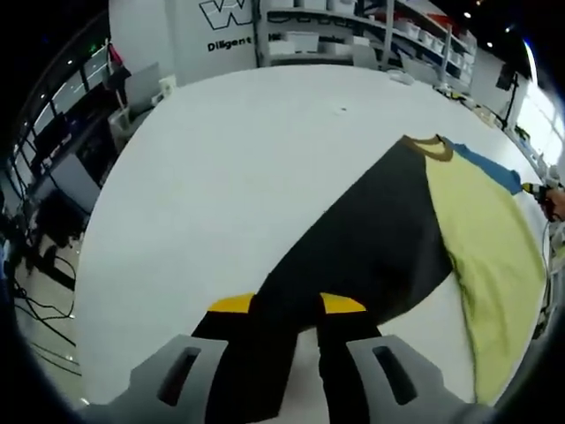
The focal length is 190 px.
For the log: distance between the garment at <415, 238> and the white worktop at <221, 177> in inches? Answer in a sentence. The estimated distance from the white worktop at <221, 177> to the garment at <415, 238> is 8.5 inches.
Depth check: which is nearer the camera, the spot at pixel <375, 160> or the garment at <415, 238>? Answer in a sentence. Depth-wise, of the spot at pixel <375, 160> and the garment at <415, 238>, the nearer is the garment at <415, 238>.
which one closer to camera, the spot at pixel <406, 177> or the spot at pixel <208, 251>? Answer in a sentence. Checking the spot at pixel <406, 177> against the spot at pixel <208, 251>, the one with less depth is the spot at pixel <208, 251>.
